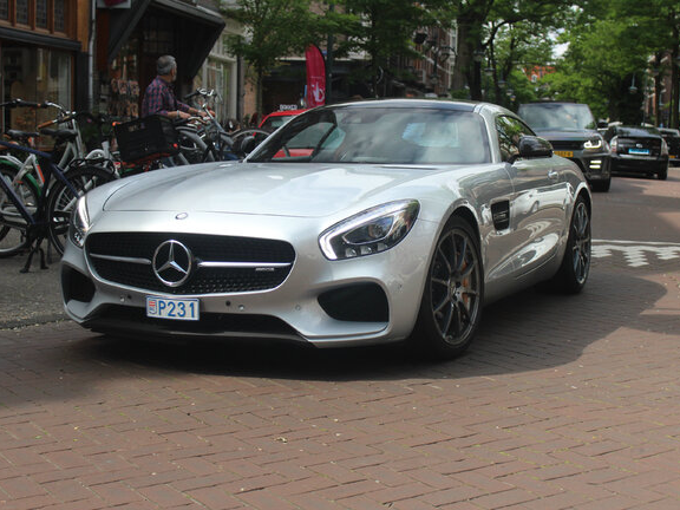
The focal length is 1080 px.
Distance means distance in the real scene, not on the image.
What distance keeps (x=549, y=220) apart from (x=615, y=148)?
23849 mm

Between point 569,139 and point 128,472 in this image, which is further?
point 569,139

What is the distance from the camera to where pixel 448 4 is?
3598 centimetres

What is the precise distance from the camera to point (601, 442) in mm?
4324

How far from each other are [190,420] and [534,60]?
71.4 m

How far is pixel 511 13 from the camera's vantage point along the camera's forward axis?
3829 centimetres

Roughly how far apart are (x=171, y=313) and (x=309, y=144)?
1947 mm

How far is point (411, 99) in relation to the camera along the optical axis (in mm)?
7232

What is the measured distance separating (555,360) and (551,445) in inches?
67.2

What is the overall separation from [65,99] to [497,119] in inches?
517

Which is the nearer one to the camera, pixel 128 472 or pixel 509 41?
pixel 128 472

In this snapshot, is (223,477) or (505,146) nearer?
(223,477)

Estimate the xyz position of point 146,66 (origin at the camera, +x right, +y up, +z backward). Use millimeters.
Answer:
(-4241, 4137, -23722)

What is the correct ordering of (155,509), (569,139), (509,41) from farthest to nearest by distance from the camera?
1. (509,41)
2. (569,139)
3. (155,509)

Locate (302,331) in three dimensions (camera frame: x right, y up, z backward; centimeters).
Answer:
(-18, -36, -508)

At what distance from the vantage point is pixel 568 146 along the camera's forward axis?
21184mm

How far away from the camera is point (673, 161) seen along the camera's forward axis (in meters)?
48.5

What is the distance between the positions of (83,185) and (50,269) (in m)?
0.73

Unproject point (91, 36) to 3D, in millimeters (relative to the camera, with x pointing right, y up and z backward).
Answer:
(-4380, 3860, -19035)

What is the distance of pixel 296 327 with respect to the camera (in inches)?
200

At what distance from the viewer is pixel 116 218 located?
550cm

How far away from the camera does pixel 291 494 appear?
3614mm

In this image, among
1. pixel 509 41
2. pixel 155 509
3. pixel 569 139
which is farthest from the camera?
pixel 509 41
